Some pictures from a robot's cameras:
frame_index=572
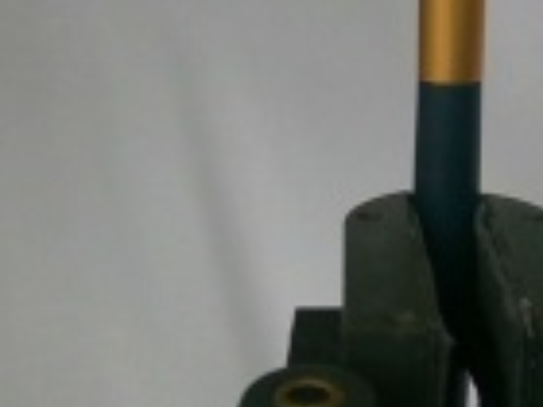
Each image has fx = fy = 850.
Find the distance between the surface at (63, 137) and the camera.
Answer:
Approximately 27.2 cm
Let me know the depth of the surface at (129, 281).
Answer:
Approximately 24.5 cm
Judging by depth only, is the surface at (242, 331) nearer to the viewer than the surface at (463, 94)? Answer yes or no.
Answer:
No
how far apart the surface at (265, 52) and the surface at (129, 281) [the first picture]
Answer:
Approximately 8.0 cm
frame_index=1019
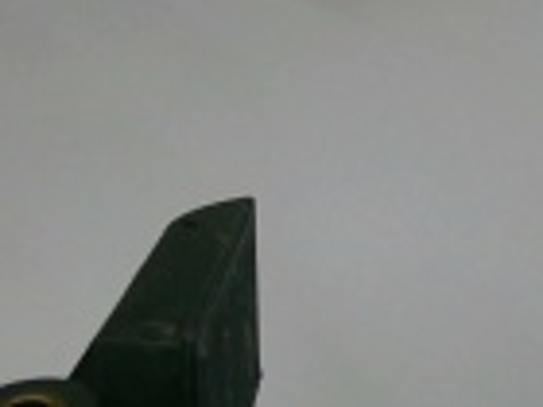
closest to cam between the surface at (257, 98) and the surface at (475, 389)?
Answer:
The surface at (475, 389)
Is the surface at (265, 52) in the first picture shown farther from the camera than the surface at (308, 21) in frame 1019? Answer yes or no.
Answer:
No
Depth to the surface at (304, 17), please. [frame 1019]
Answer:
Approximately 30.8 cm
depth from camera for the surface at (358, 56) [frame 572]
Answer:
Approximately 25.1 cm
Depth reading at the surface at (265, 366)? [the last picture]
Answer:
Approximately 19.8 cm
